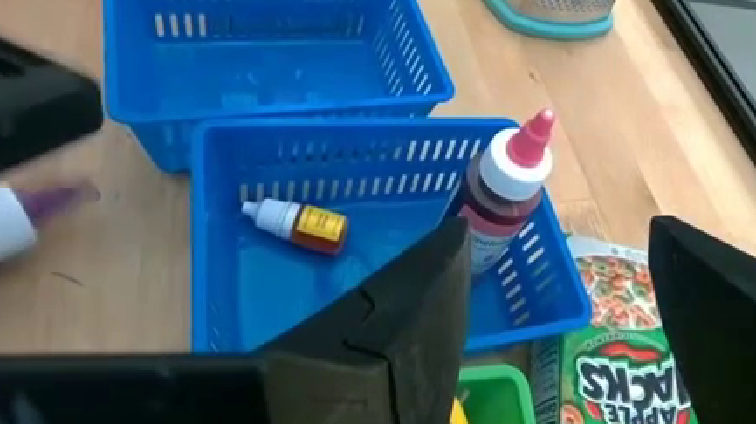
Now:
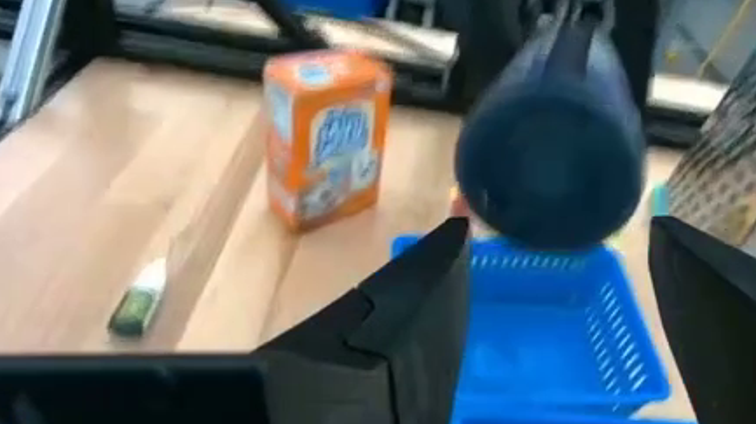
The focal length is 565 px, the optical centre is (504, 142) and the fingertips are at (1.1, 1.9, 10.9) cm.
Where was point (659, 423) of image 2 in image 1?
[444, 120]
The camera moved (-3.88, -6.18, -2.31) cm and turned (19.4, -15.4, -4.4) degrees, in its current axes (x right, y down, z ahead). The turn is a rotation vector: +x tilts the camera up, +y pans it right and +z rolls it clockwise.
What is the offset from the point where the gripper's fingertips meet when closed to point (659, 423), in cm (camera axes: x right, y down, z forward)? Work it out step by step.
In image 1: (444, 120)
Lens distortion: small
Corrected for the turn = (444, 120) rotated by (-19.4, 15.4, 4.4) degrees = (593, 319)
Disparity in y = 319 - 423 = -104 px
Pixels from centre = 319 - 142 = 177 px
Depth = (focal length * move down - pixels from centre * move ahead) / disparity = (565 * (-6.18) - 177 * (-2.31)) / (-104) = (-3491.7 - (-408.87)) / (-104) = -3082.83 / (-104) = 29.6 cm
Right of the camera ~ 8.2 cm
Down from the camera ~ 14.9 cm
From the fingertips = (right, down, depth) - fingertips = (8.2, 14.9, 29.6) - (1.1, 1.9, 10.9) = (7.1, 13.0, 18.7) cm
If I closed now, would that point be between the fingertips? no
